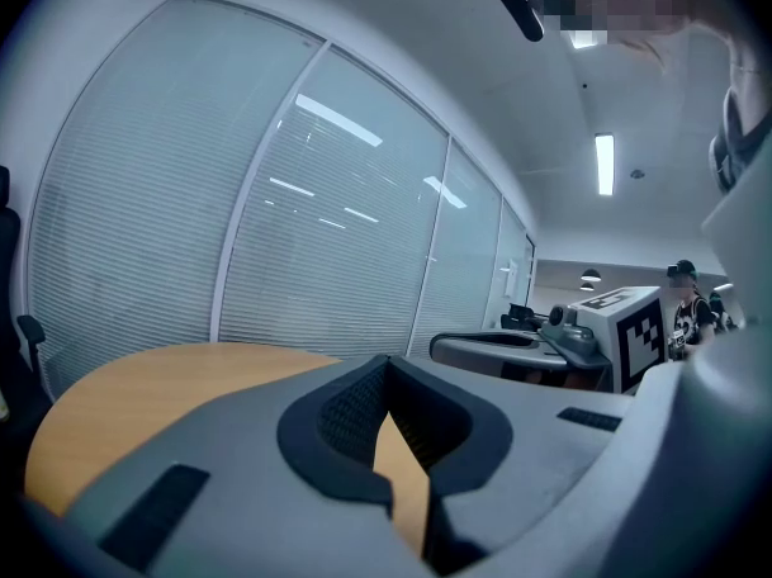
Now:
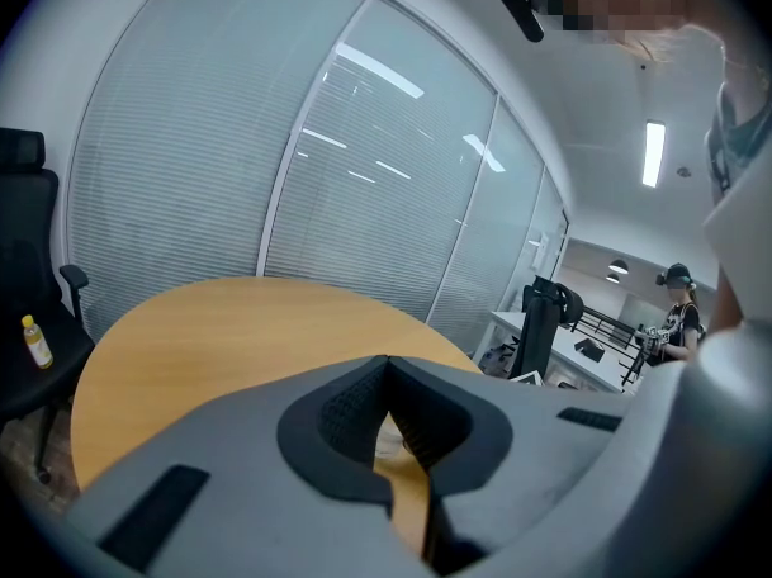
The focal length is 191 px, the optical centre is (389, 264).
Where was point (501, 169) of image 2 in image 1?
[462, 205]
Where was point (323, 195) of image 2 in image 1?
[279, 248]
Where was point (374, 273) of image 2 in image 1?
[340, 324]
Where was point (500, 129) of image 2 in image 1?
[455, 168]
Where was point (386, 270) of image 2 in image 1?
[352, 320]
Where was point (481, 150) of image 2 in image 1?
[438, 188]
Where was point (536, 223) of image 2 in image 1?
[502, 251]
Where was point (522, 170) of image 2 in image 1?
[484, 203]
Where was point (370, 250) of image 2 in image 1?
[333, 301]
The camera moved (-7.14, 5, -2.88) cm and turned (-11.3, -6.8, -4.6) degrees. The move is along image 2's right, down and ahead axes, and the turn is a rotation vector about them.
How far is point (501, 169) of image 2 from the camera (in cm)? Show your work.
Match in image 1: (462, 205)
Lens distortion: too large to triangulate
Depth: about 126.0 cm
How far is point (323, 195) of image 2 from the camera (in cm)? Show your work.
Match in image 1: (279, 248)
Lens distortion: too large to triangulate
Depth: about 78.4 cm
